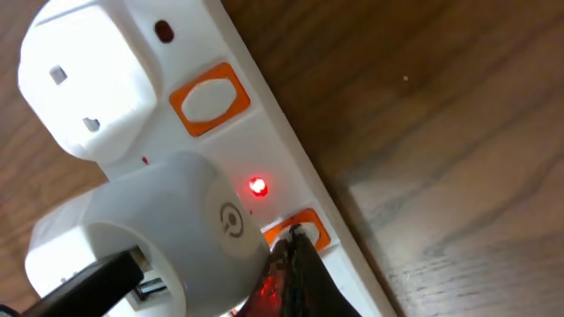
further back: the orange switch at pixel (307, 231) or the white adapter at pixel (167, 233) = orange switch
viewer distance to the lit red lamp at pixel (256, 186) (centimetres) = 9.2
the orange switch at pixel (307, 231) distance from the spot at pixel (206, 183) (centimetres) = 4.2
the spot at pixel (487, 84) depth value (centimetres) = 8.8
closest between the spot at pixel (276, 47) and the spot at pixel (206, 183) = spot at pixel (206, 183)
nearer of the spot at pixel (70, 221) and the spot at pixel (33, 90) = spot at pixel (70, 221)
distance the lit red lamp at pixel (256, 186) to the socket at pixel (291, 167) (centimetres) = 1.3
